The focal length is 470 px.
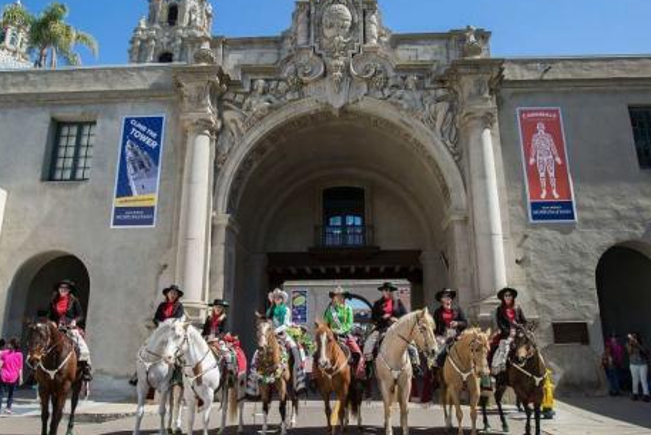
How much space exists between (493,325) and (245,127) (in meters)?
11.4

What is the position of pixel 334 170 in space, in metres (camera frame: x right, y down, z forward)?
(0.43, -2.26, 22.30)

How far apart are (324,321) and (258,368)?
5.15 feet

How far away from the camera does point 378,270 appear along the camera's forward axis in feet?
77.3

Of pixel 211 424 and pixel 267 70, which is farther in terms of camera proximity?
pixel 267 70

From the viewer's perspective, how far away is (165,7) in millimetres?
58913

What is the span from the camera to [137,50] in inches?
2202

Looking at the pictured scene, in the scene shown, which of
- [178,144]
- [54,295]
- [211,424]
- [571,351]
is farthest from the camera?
[178,144]

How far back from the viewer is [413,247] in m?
21.9

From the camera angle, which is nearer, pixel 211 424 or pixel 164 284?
pixel 211 424

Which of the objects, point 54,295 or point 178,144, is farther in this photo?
point 178,144

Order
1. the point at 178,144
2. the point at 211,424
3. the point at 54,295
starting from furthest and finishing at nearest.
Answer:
the point at 178,144 → the point at 211,424 → the point at 54,295

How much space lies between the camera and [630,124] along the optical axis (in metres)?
17.2

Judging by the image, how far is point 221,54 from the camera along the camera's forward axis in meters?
19.2

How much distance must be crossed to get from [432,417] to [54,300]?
941cm

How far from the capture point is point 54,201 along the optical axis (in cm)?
1763

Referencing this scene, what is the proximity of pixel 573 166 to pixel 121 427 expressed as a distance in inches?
651

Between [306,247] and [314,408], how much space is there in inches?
365

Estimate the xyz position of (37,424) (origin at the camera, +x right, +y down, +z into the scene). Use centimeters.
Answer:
(-698, 501, 1158)

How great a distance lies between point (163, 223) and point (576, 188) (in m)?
15.1

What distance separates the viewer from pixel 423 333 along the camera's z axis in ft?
28.9

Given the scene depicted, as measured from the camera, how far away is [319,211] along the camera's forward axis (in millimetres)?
22263

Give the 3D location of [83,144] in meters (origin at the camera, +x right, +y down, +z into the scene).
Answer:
(-9.59, -2.89, 18.73)
